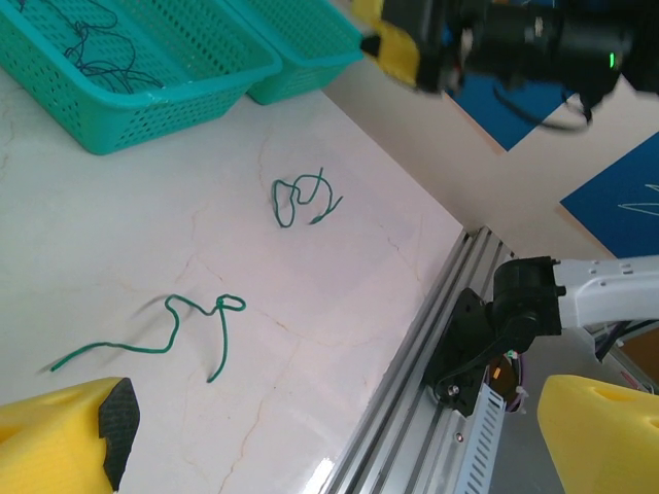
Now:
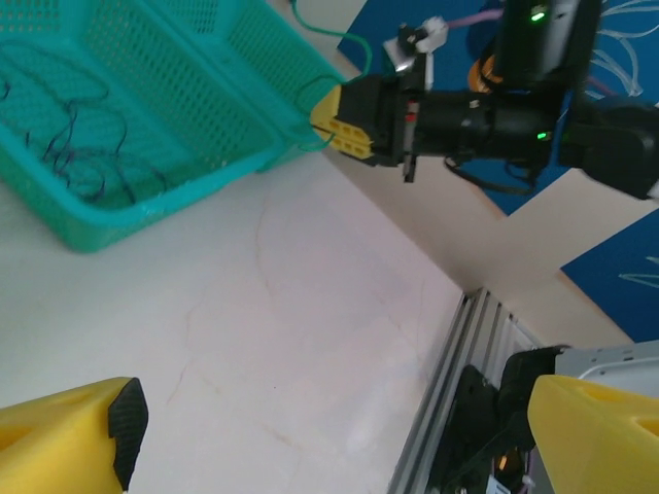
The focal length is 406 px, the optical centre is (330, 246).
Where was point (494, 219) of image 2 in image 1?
[495, 155]
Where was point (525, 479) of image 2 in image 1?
[519, 389]
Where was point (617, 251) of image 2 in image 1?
[616, 180]
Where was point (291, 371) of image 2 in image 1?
[292, 272]
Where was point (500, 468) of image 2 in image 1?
[494, 377]
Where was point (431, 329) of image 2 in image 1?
[430, 255]
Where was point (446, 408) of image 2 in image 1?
[442, 321]
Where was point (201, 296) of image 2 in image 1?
[206, 201]
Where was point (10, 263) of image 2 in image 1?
[31, 156]
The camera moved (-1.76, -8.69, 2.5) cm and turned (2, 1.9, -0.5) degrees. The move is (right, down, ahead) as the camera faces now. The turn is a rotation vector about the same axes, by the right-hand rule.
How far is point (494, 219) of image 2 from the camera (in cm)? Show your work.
Match in image 1: (495, 155)
Lens distortion: small
Without the rotation = (495, 155) rotated by (-2, -1.9, 0.5) degrees = (479, 172)
Disparity in y = 172 - 219 = -47 px
Pixels from centre = 172 - 246 = -74 px
Depth = (focal length * move down - pixels from centre * move ahead) / disparity = (406 * (-8.69) - (-74) * 2.5) / (-47) = (-3528.14 - (-185)) / (-47) = -3343.14 / (-47) = 71.1 cm
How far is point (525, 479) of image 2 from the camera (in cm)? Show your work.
Match in image 1: (519, 389)
Lens distortion: small
Without the rotation = (519, 389) rotated by (-2, -1.9, 0.5) degrees = (504, 404)
Disparity in y = 404 - 479 = -75 px
Pixels from centre = 404 - 246 = 158 px
Depth = (focal length * move down - pixels from centre * move ahead) / disparity = (406 * (-8.69) - 158 * 2.5) / (-75) = (-3528.14 - 395) / (-75) = -3923.14 / (-75) = 52.3 cm
